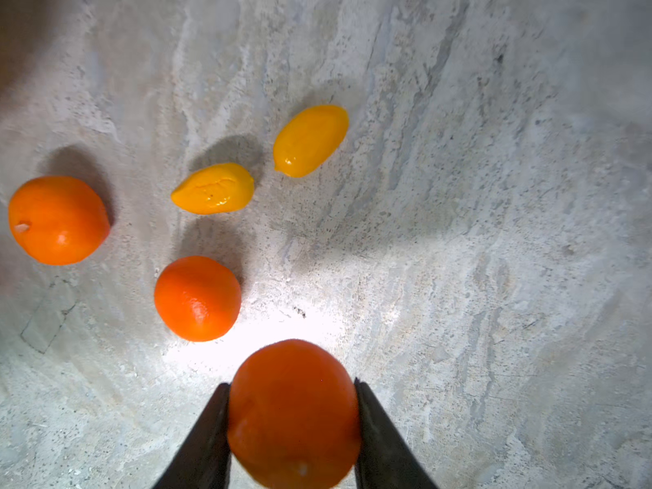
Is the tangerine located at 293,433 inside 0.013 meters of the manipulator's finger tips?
No.

